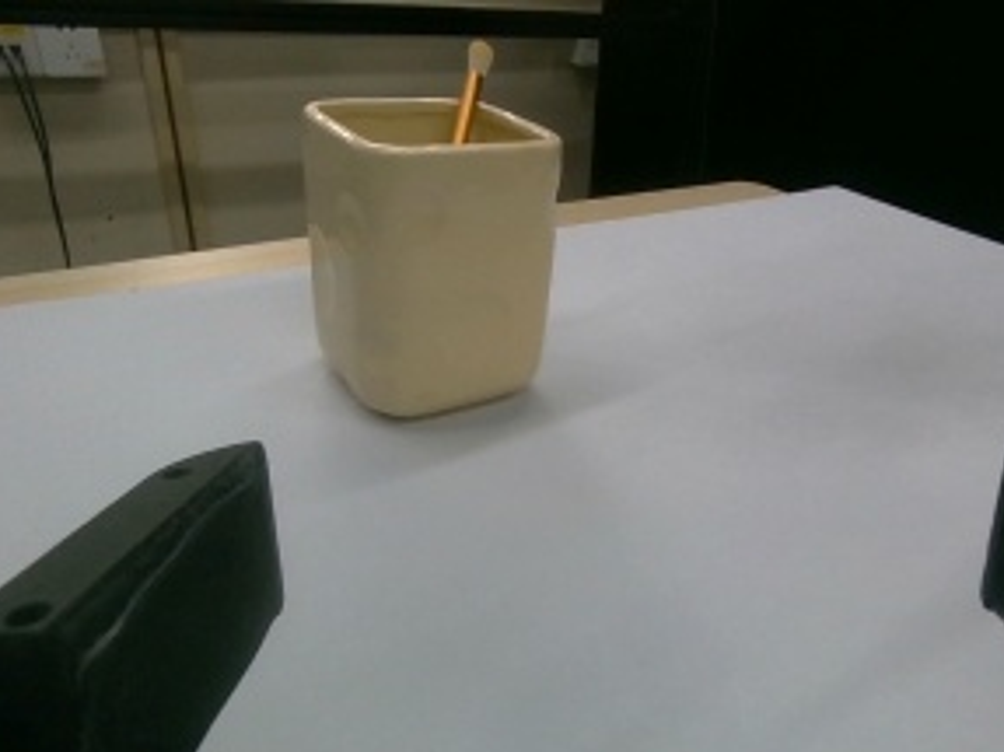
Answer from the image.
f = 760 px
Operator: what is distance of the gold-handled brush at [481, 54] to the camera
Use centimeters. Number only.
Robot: 32.2
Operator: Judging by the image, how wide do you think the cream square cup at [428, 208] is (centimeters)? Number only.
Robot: 9.5
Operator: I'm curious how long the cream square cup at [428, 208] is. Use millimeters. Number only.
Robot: 134
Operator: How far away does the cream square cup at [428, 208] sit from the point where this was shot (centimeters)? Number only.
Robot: 26.0
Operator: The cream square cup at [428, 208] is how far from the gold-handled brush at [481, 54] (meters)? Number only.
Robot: 0.105
